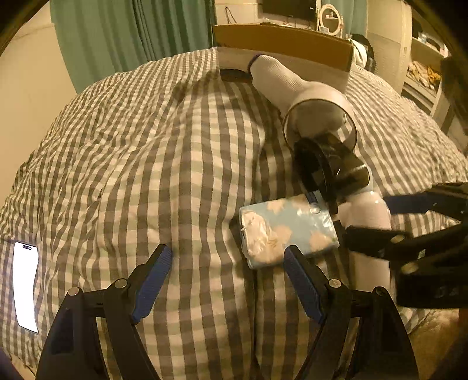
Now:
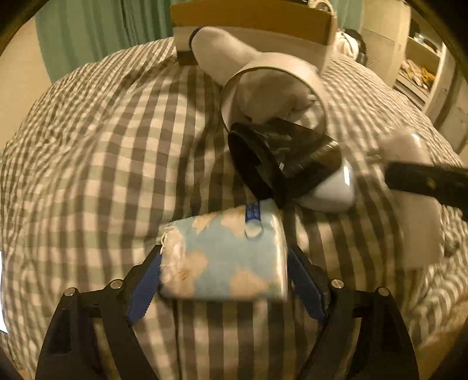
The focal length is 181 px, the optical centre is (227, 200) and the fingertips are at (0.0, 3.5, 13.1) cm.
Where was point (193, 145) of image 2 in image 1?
[259, 151]
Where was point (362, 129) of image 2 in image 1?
[376, 139]
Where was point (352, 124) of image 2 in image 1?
[369, 135]
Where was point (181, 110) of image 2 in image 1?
[247, 123]
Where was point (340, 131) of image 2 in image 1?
[360, 141]
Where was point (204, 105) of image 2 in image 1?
[261, 120]
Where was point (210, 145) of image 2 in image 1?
[270, 152]
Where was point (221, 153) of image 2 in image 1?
[281, 158]
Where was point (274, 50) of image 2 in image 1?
[314, 79]
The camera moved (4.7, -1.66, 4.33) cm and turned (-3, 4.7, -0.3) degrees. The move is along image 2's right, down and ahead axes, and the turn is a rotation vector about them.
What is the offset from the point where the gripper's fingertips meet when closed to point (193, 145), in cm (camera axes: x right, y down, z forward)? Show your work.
In image 1: (259, 151)
Lens distortion: small
Without the rotation = (259, 151) rotated by (3, -4.7, 0.3) degrees = (245, 141)
Disparity in x = 245 - 193 = 52 px
Pixels from centre = 245 - 227 = 18 px
Depth = (focal length * move right - pixels from centre * move ahead) / disparity = (181 * 4.7 - 18 * 4.33) / 52 = (850.7 - 77.94) / 52 = 772.76 / 52 = 14.9 cm
Right of the camera ~ -2.9 cm
Down from the camera ~ -4.8 cm
Offset = (right, down, depth) - fingertips = (-2.9, -4.8, 14.9) - (0.0, 3.5, 13.1) = (-2.9, -8.3, 1.8) cm
Between the fingers? no
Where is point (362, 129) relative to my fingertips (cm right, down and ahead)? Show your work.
In image 1: (376, 139)
Lens distortion: too large to triangulate
Depth by eye ~ 14.4 cm
Right of the camera ~ 14.7 cm
Down from the camera ~ -7.8 cm
Offset = (right, down, depth) - fingertips = (14.7, -7.8, 14.4) - (0.0, 3.5, 13.1) = (14.7, -11.3, 1.3) cm
Between the fingers? no
